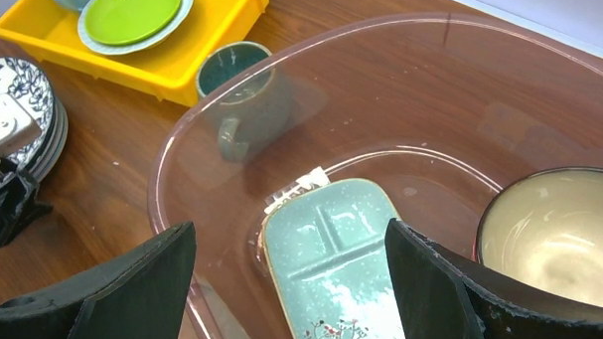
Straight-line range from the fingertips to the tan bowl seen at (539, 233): 23cm.
